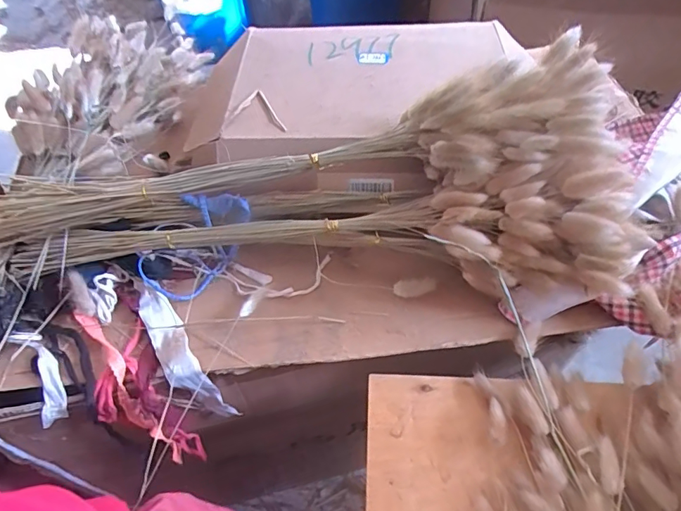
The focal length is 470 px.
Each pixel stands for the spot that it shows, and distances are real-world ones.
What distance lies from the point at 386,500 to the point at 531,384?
160 millimetres

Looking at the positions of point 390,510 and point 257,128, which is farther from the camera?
point 257,128

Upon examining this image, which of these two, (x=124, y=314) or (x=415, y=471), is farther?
(x=124, y=314)

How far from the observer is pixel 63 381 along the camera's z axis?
0.444 meters

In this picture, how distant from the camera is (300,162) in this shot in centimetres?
43.6

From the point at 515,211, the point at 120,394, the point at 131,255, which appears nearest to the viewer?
the point at 515,211

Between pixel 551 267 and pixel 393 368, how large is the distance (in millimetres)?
173

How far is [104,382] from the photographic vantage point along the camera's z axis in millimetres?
438

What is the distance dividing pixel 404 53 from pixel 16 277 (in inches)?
20.26

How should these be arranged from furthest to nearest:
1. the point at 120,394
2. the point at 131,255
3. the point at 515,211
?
the point at 131,255
the point at 120,394
the point at 515,211

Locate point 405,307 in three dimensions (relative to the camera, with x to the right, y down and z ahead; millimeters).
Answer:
(66, 52, 475)

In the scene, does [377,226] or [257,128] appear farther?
[257,128]

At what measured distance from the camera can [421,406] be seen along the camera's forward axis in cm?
44.4

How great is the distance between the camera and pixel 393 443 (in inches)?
16.66

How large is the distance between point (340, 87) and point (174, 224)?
0.247 meters

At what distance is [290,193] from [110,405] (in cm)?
28.0

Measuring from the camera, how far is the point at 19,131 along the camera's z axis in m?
0.579

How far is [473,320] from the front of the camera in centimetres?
46.3

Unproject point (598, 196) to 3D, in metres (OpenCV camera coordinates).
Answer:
(0.208, -0.048, 0.381)

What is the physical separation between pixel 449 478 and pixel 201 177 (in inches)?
13.93

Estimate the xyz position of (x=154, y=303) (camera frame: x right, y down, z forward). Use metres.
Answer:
(-0.194, 0.049, 0.483)

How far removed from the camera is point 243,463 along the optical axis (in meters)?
0.675

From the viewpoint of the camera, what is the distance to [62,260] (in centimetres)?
49.5
